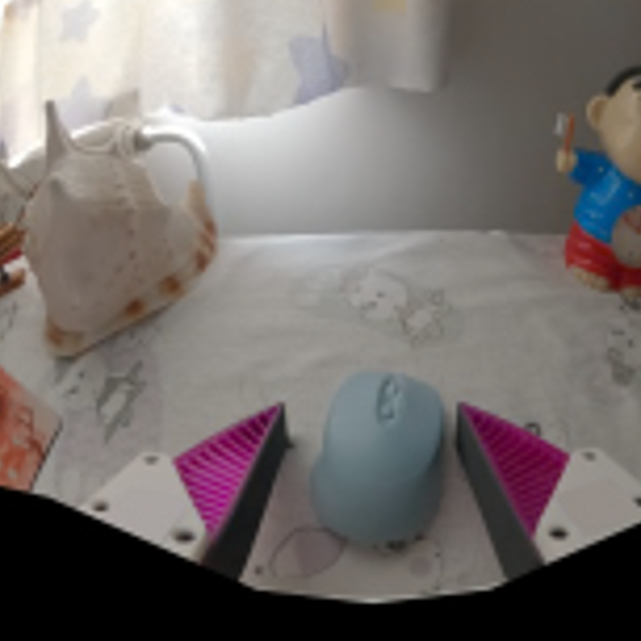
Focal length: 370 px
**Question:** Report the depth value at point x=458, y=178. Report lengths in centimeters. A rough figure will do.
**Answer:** Its depth is about 53 centimeters.

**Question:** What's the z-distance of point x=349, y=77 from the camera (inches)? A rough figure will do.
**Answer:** It's roughly 17 inches from the lens.

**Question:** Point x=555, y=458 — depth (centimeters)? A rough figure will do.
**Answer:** That's 9 centimeters.

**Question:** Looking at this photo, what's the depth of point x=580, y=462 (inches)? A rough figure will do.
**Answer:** Depth: 3 inches.

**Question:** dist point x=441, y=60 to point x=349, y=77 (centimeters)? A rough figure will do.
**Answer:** Best guess: 14 centimeters.

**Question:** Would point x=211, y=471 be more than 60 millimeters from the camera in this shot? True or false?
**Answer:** True

